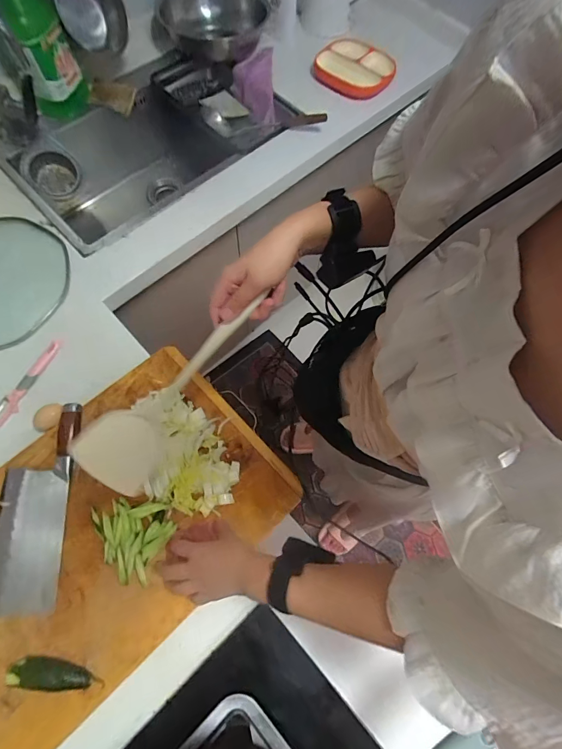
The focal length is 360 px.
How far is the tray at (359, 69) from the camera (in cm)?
92.0
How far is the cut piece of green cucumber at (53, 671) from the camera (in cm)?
47.6
